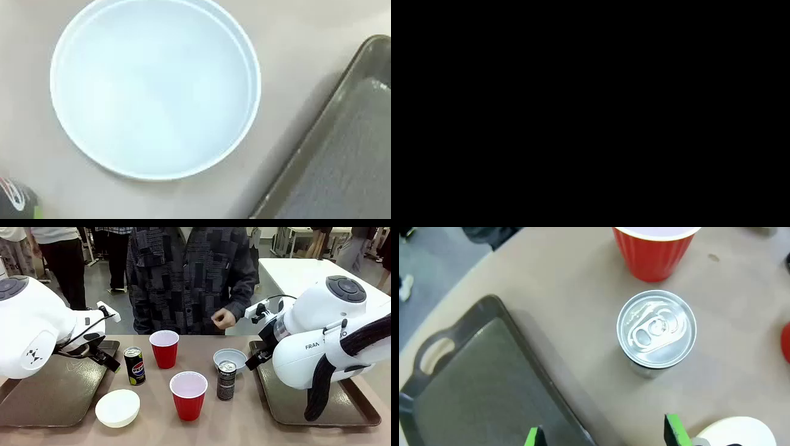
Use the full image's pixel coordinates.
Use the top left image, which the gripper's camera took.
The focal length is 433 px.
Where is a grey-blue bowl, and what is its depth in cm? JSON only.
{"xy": [155, 81], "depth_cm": 27.6}
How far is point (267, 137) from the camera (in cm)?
27.9
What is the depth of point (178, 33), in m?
0.272
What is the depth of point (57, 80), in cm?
22.5
